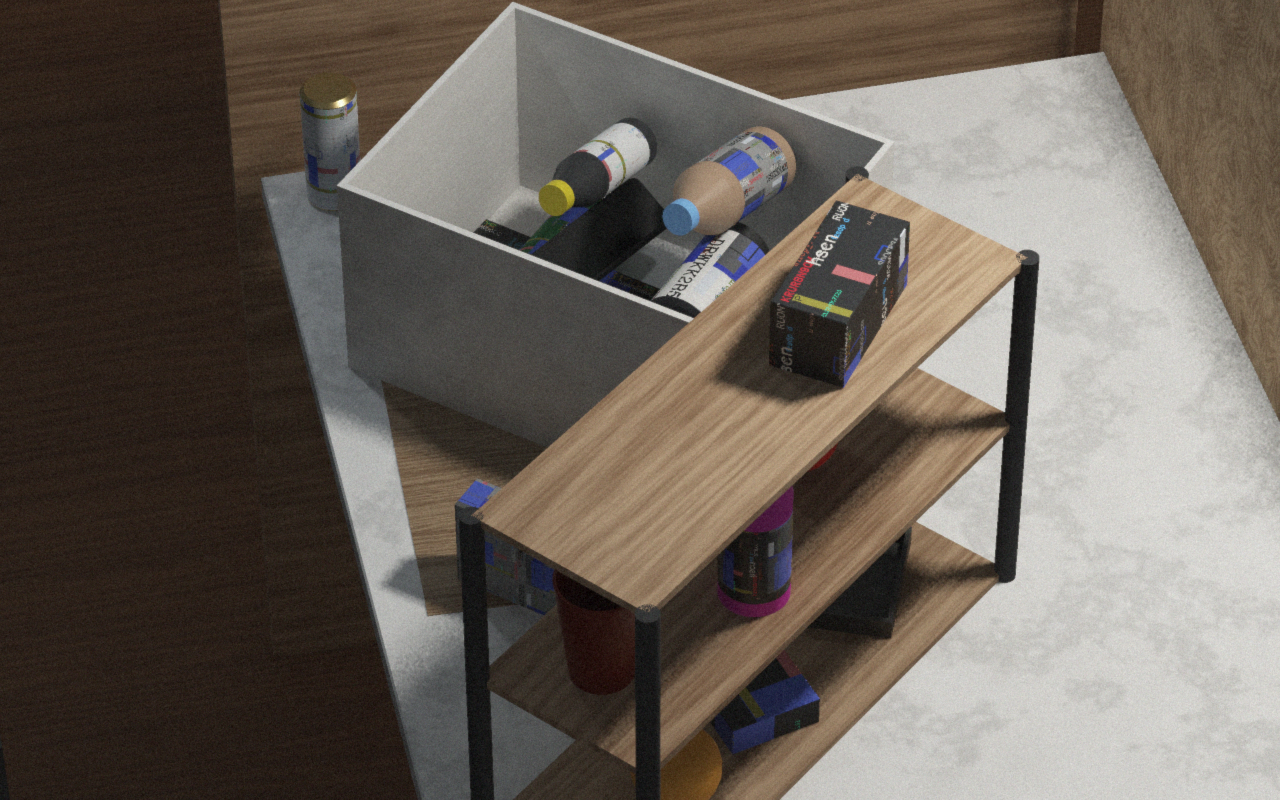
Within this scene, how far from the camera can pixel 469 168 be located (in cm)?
433.1

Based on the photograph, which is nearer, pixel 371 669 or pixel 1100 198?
pixel 1100 198

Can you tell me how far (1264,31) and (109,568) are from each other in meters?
1.71

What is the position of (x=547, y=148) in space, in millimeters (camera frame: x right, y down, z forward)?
(-87, -238, 4392)

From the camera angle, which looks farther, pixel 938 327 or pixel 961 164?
pixel 961 164

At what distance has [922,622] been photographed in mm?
4018

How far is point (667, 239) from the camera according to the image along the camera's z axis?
4.38 metres

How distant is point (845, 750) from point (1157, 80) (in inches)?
33.31

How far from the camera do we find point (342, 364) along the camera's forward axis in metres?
4.27

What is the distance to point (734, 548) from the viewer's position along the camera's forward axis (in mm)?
3723

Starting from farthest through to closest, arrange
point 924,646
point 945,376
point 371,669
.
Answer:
point 371,669 → point 945,376 → point 924,646

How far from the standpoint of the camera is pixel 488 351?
4147 millimetres

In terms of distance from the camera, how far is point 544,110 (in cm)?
436.1

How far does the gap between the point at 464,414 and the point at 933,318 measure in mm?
612

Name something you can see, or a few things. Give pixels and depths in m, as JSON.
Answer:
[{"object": "box", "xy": [768, 707], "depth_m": 3.906}, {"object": "bottle", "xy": [599, 167], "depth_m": 4.196}]

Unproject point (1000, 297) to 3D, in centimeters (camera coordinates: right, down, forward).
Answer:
(33.6, -9.6, 433.3)

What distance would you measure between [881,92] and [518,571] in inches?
30.66

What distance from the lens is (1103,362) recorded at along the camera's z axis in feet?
14.00
